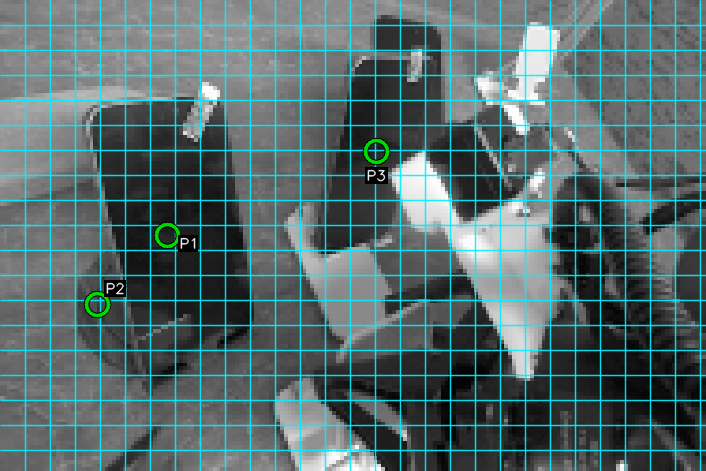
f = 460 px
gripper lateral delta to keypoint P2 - Left by 189 millimeters.
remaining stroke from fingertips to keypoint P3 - 236 millimeters.
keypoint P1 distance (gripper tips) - 203 millimeters.
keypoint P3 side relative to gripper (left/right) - Left.
